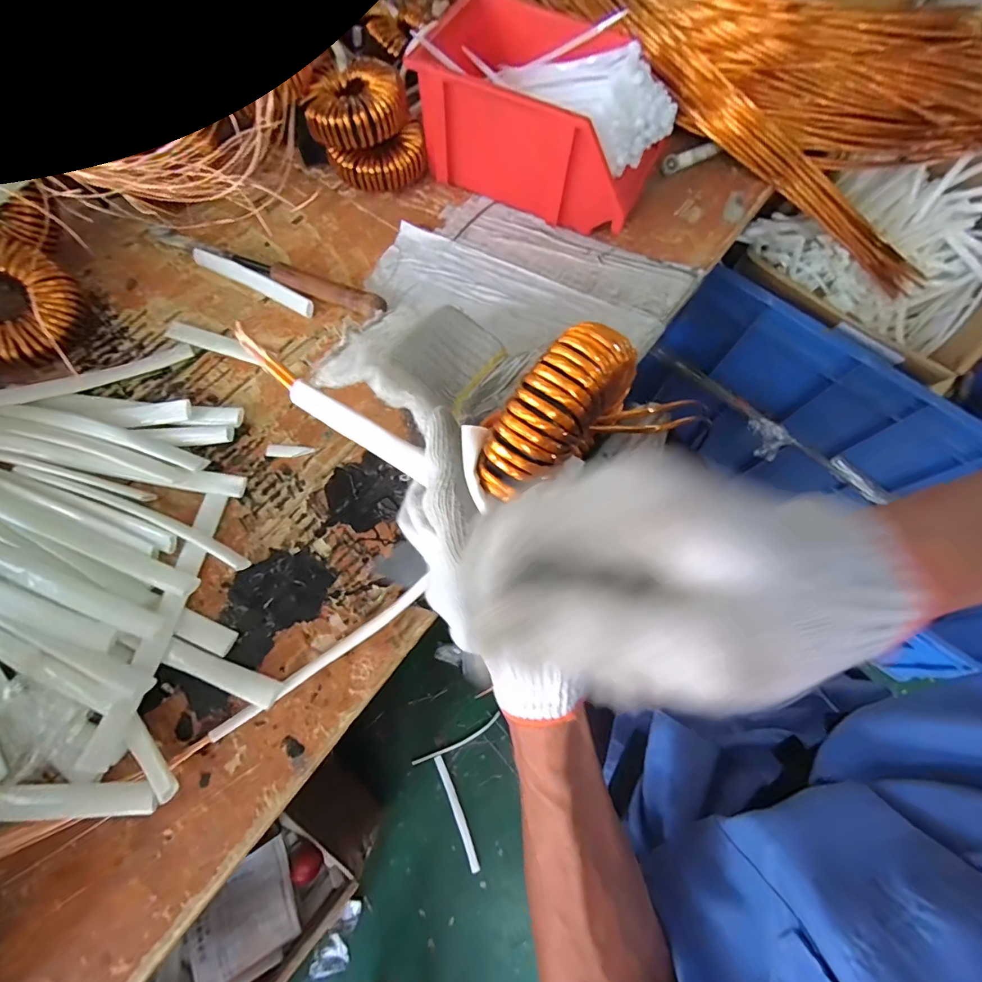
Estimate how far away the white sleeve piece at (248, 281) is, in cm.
45.9
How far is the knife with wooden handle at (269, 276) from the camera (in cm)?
46.0
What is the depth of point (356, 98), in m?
0.462
